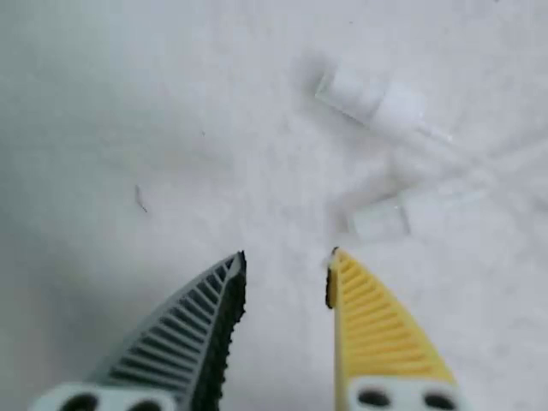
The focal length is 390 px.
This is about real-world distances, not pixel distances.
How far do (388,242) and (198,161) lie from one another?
0.10 meters

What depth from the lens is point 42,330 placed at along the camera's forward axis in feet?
0.74

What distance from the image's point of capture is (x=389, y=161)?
18.1 centimetres

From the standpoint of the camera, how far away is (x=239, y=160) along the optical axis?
19.0 centimetres

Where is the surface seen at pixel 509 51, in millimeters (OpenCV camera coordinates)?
(100, -66, 165)

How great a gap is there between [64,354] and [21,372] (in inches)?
1.36

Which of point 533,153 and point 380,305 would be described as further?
point 533,153

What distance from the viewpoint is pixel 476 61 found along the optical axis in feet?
0.55

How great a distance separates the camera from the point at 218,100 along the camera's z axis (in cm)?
18.6

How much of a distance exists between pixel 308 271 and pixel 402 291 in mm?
48

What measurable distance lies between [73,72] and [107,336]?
0.14 m

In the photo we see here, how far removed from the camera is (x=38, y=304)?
0.22 m

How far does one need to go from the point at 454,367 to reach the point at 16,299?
243mm

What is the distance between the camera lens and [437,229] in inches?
7.25

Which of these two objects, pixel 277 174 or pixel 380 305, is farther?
pixel 277 174

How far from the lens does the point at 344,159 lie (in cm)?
18.4

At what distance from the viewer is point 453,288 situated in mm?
190

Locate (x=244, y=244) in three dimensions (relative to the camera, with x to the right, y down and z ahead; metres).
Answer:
(-0.016, 0.019, 0.199)

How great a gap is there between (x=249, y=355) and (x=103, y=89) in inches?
6.23

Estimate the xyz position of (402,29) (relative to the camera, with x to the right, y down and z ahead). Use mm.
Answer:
(55, -77, 169)

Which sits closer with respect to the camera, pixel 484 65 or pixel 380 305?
pixel 380 305
